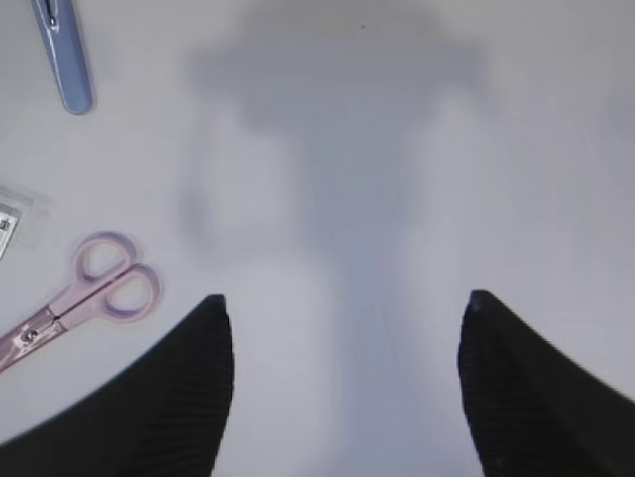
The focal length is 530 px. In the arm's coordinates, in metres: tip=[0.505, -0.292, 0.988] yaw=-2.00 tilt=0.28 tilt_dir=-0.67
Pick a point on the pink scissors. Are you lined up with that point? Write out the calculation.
Pink scissors: pixel (76, 298)
Spot straight below the gripper: (314, 188)
Offset right in the picture ≈ -0.135 m
Offset up in the picture ≈ -0.060 m
Picture right, in the arm's axes = (cos(yaw), sin(yaw)) = (cos(-2.00), sin(-2.00)) = (-0.416, -0.909)
Picture up, in the arm's axes = (-sin(yaw), cos(yaw)) = (0.909, -0.416)
Move = offset right · picture right + offset up · picture up = -0.135 · (-0.416, -0.909) + (-0.060) · (0.909, -0.416) = (0.002, 0.148) m
Goal = tip + move = (0.505, -0.292) + (0.002, 0.148) = (0.507, -0.144) m
Length of the move = √(0.002² + 0.148²) = 0.148 m
Lined up (within 0.02 m)? 0.148 ≥ 0.02, so no
